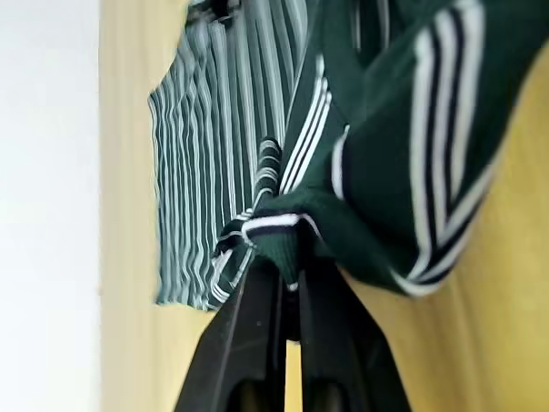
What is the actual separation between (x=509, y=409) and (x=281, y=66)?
0.199 meters

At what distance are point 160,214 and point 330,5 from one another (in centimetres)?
35.1

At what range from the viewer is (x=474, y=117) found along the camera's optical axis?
0.262 ft

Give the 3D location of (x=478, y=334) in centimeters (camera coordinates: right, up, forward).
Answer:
(8.0, -5.0, 10.3)

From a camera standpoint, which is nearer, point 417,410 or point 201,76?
point 417,410

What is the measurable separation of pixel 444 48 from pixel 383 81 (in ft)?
0.058

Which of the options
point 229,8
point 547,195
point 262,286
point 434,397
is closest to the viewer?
point 262,286

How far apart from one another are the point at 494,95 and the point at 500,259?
60 mm

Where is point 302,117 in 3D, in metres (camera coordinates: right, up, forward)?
(0.013, 0.041, 0.132)

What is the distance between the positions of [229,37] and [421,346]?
279mm

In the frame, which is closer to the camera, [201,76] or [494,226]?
[494,226]

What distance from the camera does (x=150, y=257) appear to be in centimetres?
43.7

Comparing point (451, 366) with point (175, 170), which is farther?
point (175, 170)

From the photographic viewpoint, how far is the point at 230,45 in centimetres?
25.9

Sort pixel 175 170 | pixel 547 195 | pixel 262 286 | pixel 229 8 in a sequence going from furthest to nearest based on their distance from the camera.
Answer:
1. pixel 175 170
2. pixel 229 8
3. pixel 547 195
4. pixel 262 286

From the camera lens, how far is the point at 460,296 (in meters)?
0.109

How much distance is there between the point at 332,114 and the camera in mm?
110

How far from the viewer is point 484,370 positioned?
0.326 ft

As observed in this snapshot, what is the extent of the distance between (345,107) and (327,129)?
0.037 ft

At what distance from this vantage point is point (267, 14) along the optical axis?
0.204m

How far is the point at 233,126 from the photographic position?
232 millimetres

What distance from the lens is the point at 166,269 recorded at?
37.4 centimetres

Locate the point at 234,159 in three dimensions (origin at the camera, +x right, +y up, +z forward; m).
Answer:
(-0.033, 0.037, 0.229)
